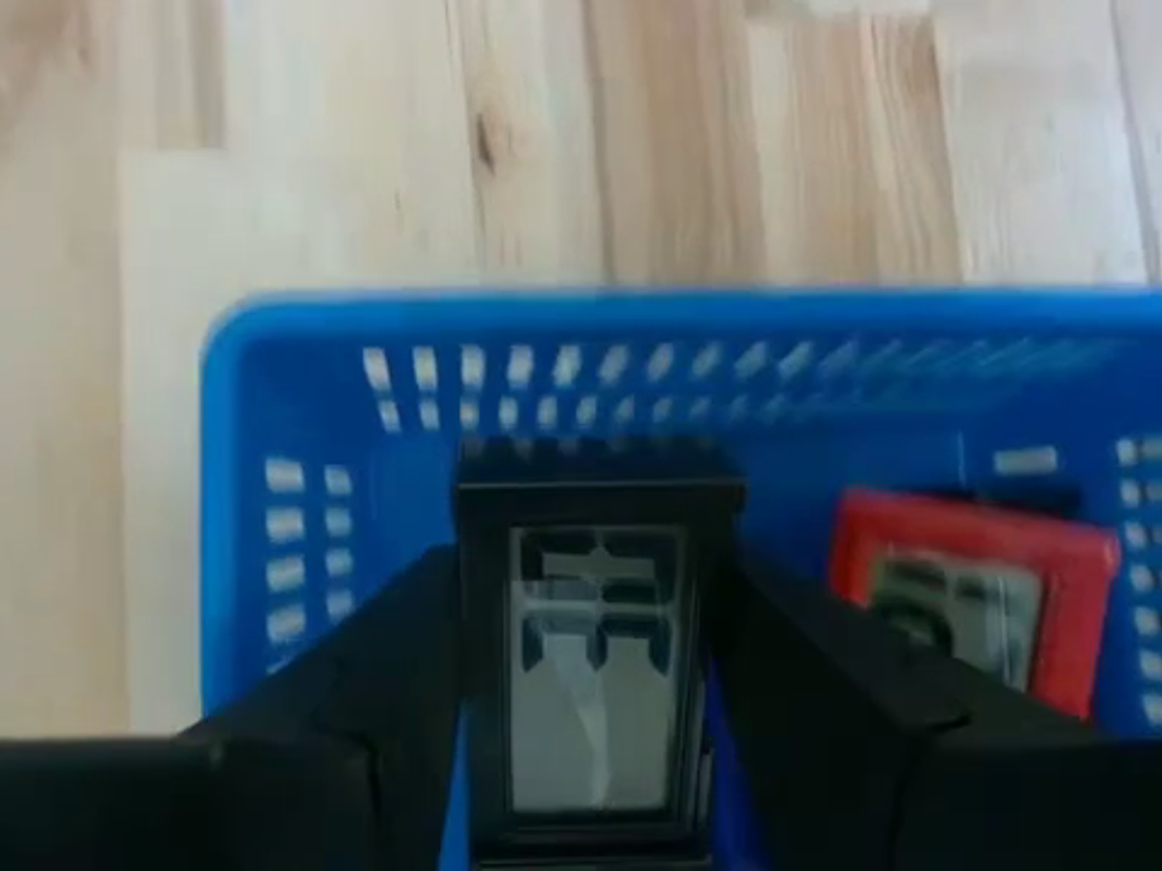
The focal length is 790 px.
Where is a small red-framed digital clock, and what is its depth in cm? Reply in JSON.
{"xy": [984, 577], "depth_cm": 11.1}
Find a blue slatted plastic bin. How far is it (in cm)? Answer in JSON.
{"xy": [896, 390], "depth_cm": 13.9}
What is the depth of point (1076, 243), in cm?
17.4
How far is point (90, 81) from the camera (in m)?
0.159
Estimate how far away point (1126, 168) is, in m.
0.177
